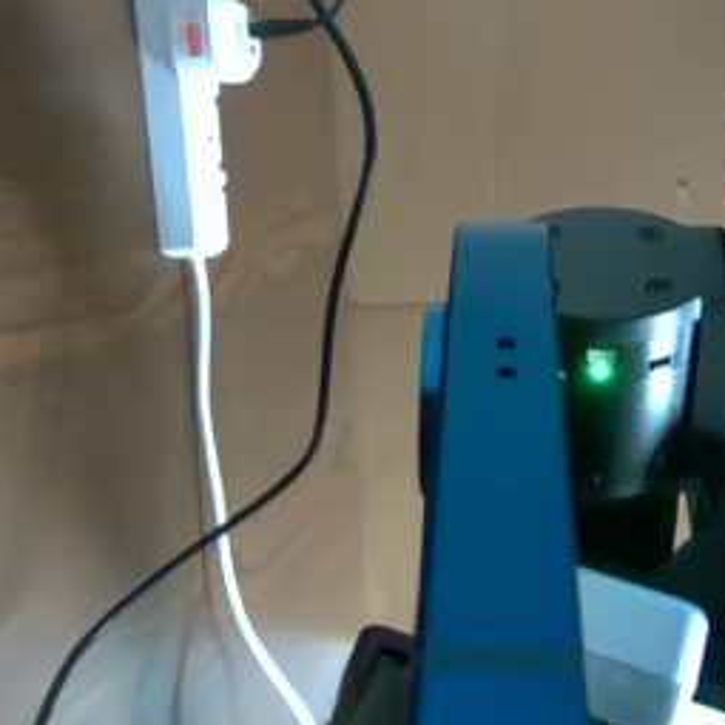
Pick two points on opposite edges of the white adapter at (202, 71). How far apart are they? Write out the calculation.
Actual size ≈ 6.5 cm
Endpoints: (143, 78), (256, 65)
Size in pixels = √((256 - 143)² + (78 - 65)²) = 114 px
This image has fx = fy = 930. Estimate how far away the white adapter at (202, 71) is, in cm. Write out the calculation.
Distance from the camera = focal length × actual size / size in pixels = 930 × 6.5 / 114 = 53.0 cm
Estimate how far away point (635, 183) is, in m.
0.939
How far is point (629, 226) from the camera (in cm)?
25.3
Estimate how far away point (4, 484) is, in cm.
39.9
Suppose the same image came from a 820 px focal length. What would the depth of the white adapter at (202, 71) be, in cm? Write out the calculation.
Distance from the camera = focal length × actual size / size in pixels = 820 × 6.5 / 114 = 46.8 cm
